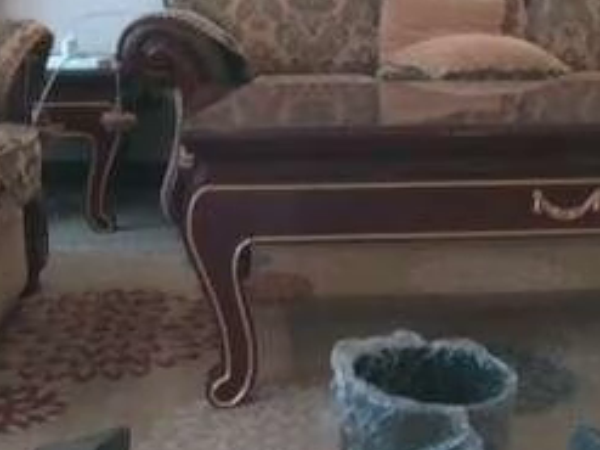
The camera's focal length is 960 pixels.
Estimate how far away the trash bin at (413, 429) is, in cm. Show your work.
Physical size: about 20.2 cm
Edges: (341, 429), (508, 429)
Apparent size = 508 - 341 = 167 px
Depth = focal length * physical size / apparent size = 960 * 20.2 / 167 = 116.1 cm
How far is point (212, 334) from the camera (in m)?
2.122
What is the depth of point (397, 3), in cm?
335.8
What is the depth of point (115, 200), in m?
3.447
